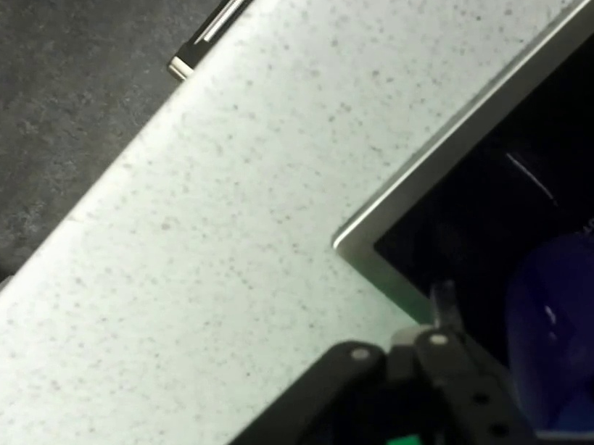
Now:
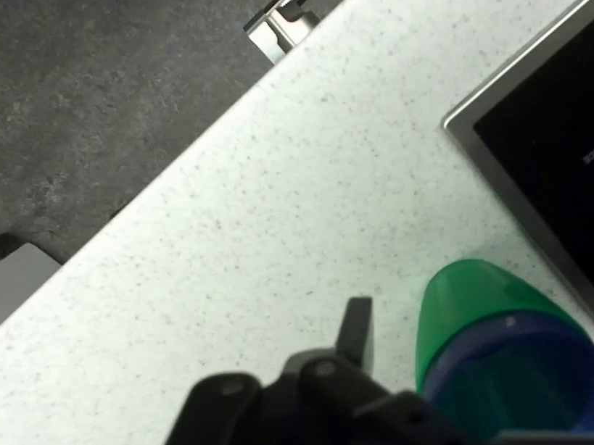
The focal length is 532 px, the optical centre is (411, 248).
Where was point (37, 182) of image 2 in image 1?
[14, 213]
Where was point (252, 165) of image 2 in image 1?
[88, 313]
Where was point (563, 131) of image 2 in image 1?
[500, 240]
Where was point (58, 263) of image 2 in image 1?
hidden
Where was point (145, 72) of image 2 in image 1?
[113, 92]
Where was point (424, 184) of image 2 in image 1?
[323, 315]
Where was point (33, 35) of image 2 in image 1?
out of view
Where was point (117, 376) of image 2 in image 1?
out of view
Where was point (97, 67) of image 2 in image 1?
[62, 90]
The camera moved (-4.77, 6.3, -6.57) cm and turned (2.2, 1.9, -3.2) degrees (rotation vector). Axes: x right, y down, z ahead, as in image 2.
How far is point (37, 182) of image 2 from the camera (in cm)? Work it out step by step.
Same point in image 1: (14, 213)
Lens distortion: small
Corrected for the turn = (14, 213) rotated by (-2.2, -1.9, 3.2) degrees = (-11, 210)
Parallax in x = -11 − 37 = -48 px
Pixels from centre = -11 − 411 = -422 px
Depth = (focal length × move right − pixels from centre × move ahead) / parallax = (532 × (-4.77) − (-422) × (-6.57)) / (-48) = (-2537.64 − 2772.54) / (-48) = -5310.18 / (-48) = 110.6 cm
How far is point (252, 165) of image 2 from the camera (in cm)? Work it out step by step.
Same point in image 1: (88, 313)
Lens distortion: small
Corrected for the turn = (88, 313) rotated by (-2.2, -1.9, 3.2) degrees = (58, 316)
Parallax in x = 58 − 252 = -194 px
Pixels from centre = 58 − 411 = -353 px
Depth = (focal length × move right − pixels from centre × move ahead) / parallax = (532 × (-4.77) − (-353) × (-6.57)) / (-194) = (-2537.64 − 2319.21) / (-194) = -4856.85 / (-194) = 25.0 cm
